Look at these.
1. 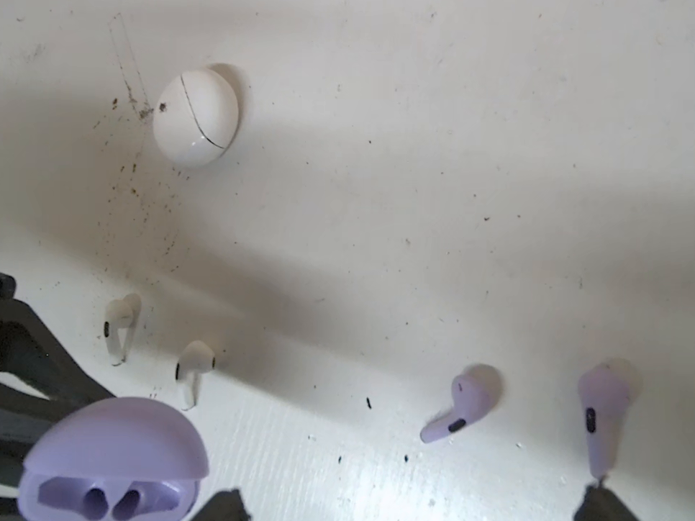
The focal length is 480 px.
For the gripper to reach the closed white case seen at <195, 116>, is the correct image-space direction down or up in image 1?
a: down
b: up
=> b: up
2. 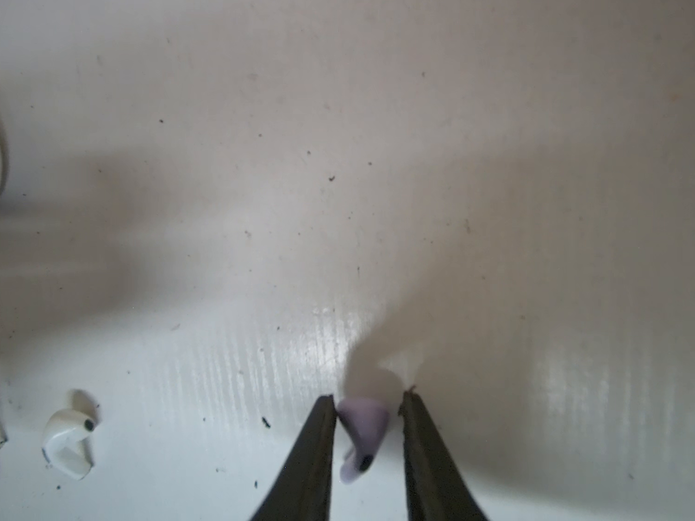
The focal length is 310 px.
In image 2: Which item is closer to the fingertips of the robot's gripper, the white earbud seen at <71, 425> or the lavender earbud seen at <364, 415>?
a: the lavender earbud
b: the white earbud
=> a: the lavender earbud
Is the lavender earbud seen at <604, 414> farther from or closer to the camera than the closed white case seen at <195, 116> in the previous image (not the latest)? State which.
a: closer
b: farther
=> a: closer
